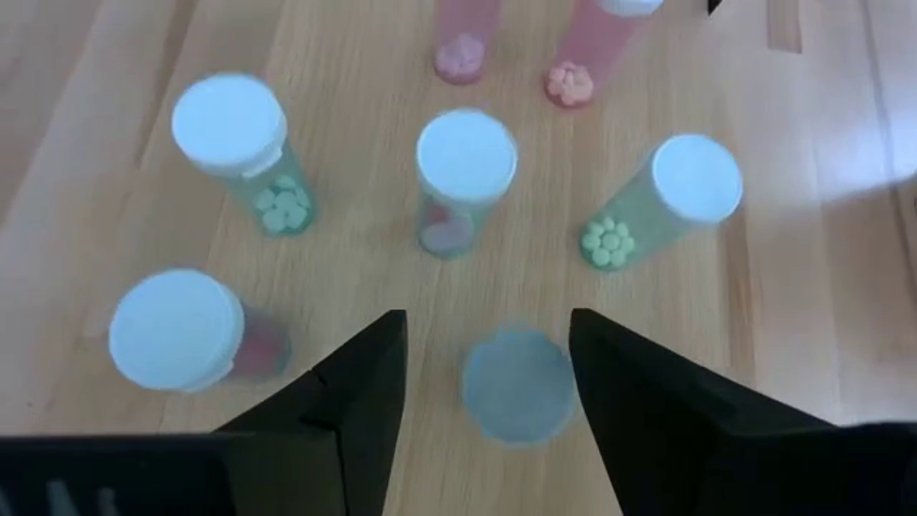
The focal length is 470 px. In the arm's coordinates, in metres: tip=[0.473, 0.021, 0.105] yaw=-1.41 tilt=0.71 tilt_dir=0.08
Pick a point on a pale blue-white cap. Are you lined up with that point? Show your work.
Pale blue-white cap: pixel (227, 113)
Where the gripper would land if lowered straight down: (499, 333)
Gap right in the image ≈ -0.069 m
Gap up in the image ≈ 0.052 m
Image right, in the arm's axes = (cos(yaw), sin(yaw)) = (cos(-1.41), sin(-1.41)) = (0.160, -0.987)
Image up, in the arm's axes = (-sin(yaw), cos(yaw)) = (0.987, 0.160)
Move = gap right × image right + gap up × image up = -0.069 × (0.160, -0.987) + 0.052 × (0.987, 0.160) = (0.040, 0.076) m
New position = tip + move = (0.473, 0.021) + (0.040, 0.076) = (0.513, 0.097) m
Distance to move = √(0.040² + 0.076²) = 0.086 m
Lined up (within 0.02 m)? 0.086 ≥ 0.02, so no
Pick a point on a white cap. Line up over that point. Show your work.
White cap: pixel (176, 327)
Where the gripper would land if lowered straight down: (499, 333)
Gap right in the image ≈ -0.071 m
Gap up in the image ≈ -0.002 m
Image right, in the arm's axes = (cos(yaw), sin(yaw)) = (cos(-1.41), sin(-1.41)) = (0.160, -0.987)
Image up, in the arm's axes = (-sin(yaw), cos(yaw)) = (0.987, 0.160)
Move = gap right × image right + gap up × image up = -0.071 × (0.160, -0.987) + (-0.002) × (0.987, 0.160) = (-0.013, 0.070) m
New position = tip + move = (0.473, 0.021) + (-0.013, 0.070) = (0.460, 0.091) m
Distance to move = √((-0.013)² + 0.070²) = 0.071 m
Lined up to begin with (within 0.02 m)? 0.071 ≥ 0.02, so no
